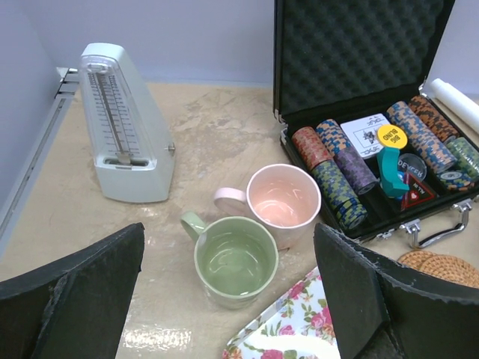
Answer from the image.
Suppose a robot must pull the white metronome, not push it, so it ends up further off-centre in the image. Which side of the white metronome should the gripper hold, left or right?
Answer:
left
If the camera were rotated 180 degrees about its viewing axis, would the pink cup appear to the left of the gripper?
Answer:
yes
Cutting a strip off one side of this photo to lose the pink cup but keep the white metronome, which side should I cut, right or left?
Answer:
right
If you slide a card upward over the picture from the bottom, which of the pink cup or the white metronome disappears later?
Answer:
the white metronome
If the image is revealed gradually from the bottom up, which of the white metronome or the pink cup appears last?
Answer:
the white metronome
